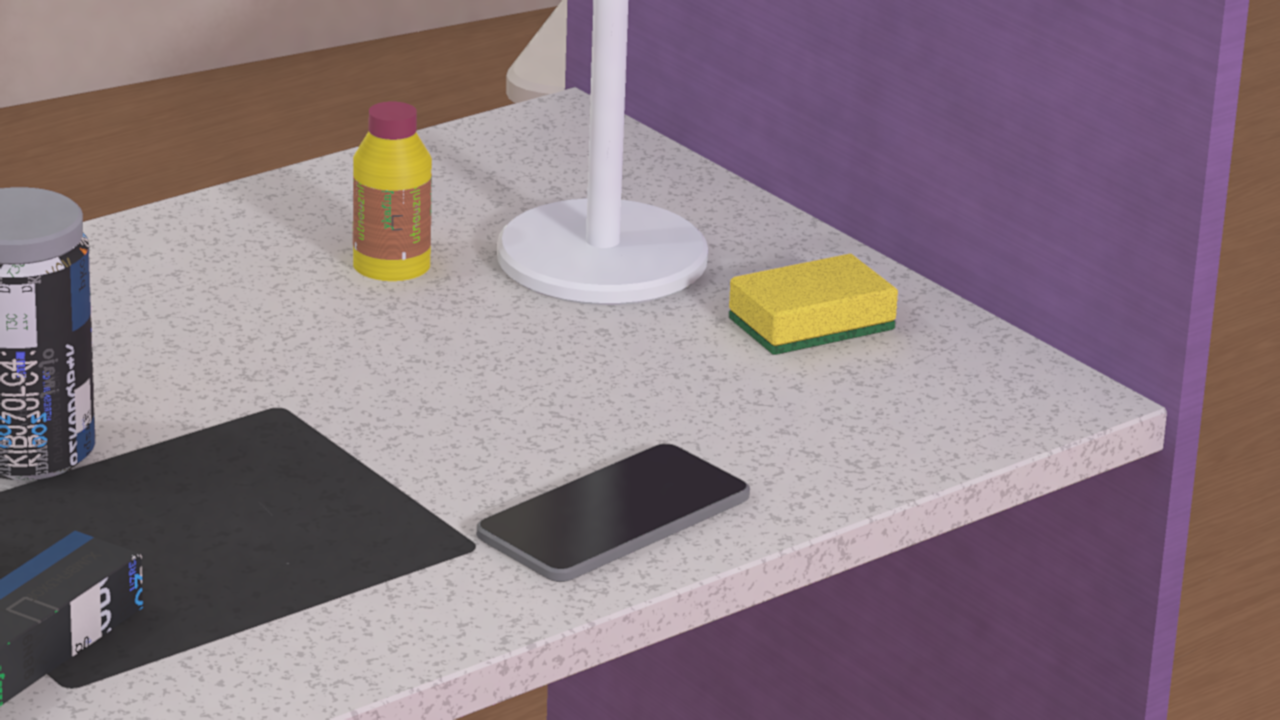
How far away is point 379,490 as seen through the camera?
220.5cm

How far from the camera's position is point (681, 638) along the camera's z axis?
2809 millimetres

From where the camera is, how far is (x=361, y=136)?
4601mm

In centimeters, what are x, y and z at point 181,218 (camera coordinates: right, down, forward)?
(-29.8, -9.2, 251.9)

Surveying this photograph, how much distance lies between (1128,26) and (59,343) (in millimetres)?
647

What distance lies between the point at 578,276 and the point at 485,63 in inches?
94.73

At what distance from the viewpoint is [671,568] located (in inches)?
84.25

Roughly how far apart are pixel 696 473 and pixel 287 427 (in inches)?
9.64

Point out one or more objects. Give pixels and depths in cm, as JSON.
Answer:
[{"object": "phone", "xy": [612, 512], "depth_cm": 217.7}, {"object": "bottle", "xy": [392, 197], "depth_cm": 242.1}]

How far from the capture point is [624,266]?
244.7 cm

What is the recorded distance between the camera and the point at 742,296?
2.394 meters

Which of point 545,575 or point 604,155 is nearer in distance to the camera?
point 545,575

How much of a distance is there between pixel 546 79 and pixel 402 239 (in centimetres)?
118.3

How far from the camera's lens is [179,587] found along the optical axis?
2102mm

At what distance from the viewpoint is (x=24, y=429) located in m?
2.180

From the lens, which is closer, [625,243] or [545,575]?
[545,575]

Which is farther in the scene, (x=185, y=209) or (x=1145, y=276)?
(x=185, y=209)

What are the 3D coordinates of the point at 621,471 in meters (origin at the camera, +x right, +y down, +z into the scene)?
(-0.011, 0.064, 2.220)
